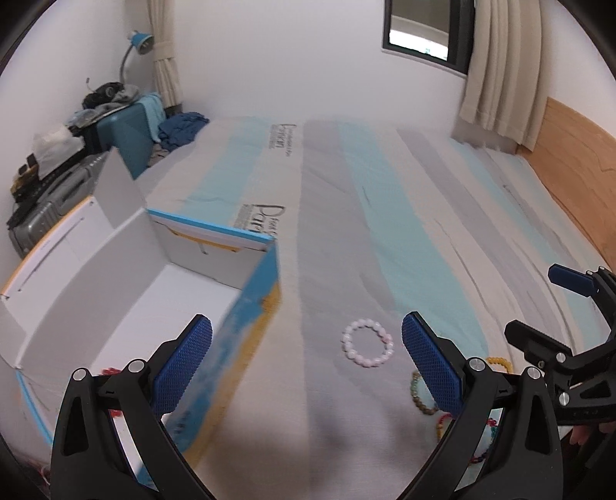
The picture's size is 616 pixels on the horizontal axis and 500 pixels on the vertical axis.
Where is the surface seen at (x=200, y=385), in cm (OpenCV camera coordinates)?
(-8.6, 10.8, 15.7)

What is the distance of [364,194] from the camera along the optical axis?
586 mm

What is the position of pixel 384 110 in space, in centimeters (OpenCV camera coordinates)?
(37.8, -69.1, 95.6)

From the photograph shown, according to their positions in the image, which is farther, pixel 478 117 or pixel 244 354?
pixel 478 117

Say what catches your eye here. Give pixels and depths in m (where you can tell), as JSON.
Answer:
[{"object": "desk lamp", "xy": [137, 42]}, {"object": "wooden headboard", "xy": [578, 169]}, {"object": "white cardboard box", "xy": [127, 269], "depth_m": 0.288}, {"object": "pale pink bead bracelet", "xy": [368, 343]}]

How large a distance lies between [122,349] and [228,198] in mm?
420

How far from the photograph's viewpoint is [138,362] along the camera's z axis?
0.06 metres

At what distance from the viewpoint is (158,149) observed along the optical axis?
79.0cm

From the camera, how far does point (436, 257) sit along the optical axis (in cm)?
42.7

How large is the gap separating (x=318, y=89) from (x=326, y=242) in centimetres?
85.4

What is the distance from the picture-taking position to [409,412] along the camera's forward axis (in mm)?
220

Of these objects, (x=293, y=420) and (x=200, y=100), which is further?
(x=200, y=100)

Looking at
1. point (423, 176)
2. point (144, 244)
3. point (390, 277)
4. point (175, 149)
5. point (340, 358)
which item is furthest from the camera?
point (175, 149)

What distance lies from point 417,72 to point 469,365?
1.26 meters

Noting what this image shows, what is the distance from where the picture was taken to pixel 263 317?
27.4 centimetres

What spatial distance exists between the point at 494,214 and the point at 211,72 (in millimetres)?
1284

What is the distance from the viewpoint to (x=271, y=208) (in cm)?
52.3

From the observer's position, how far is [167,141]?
800 mm
